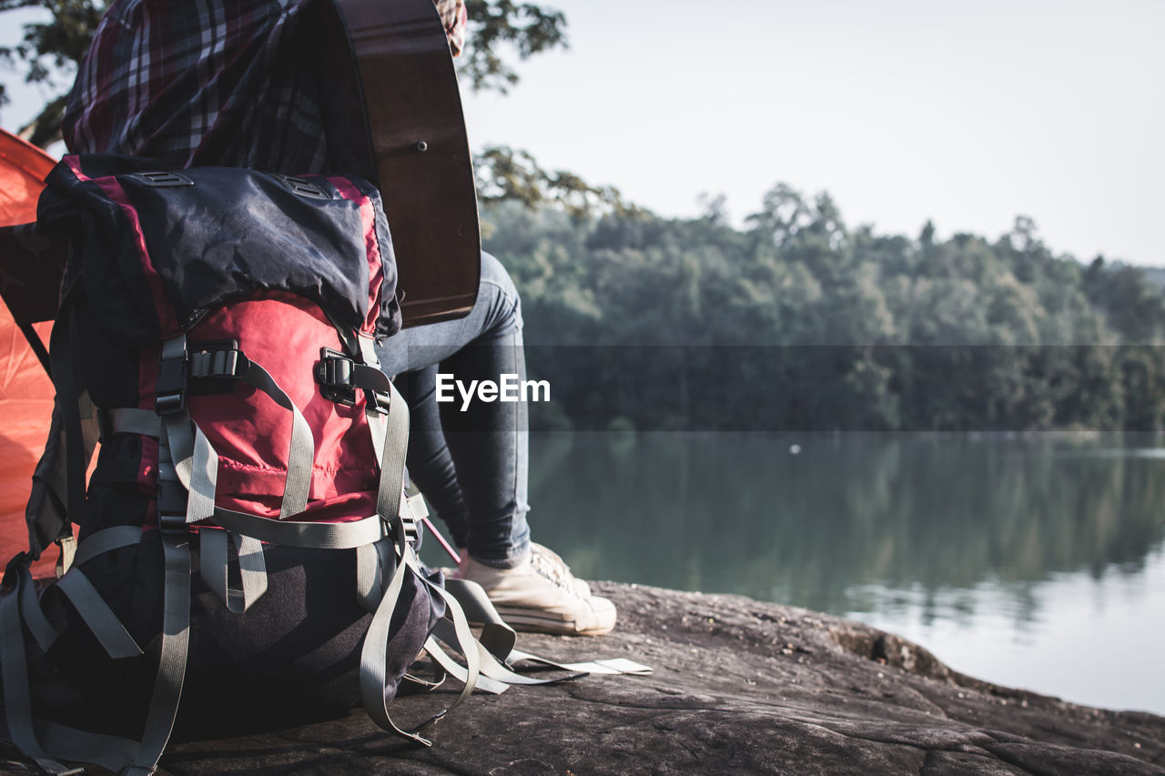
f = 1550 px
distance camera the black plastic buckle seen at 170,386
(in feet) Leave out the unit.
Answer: 4.7
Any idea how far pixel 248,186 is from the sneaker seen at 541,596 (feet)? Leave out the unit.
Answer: 2.6
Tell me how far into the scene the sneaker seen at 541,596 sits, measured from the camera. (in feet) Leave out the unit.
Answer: 6.8
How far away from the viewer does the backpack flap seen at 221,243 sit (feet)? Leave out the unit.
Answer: 4.8
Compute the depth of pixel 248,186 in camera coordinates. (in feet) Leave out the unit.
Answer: 4.9
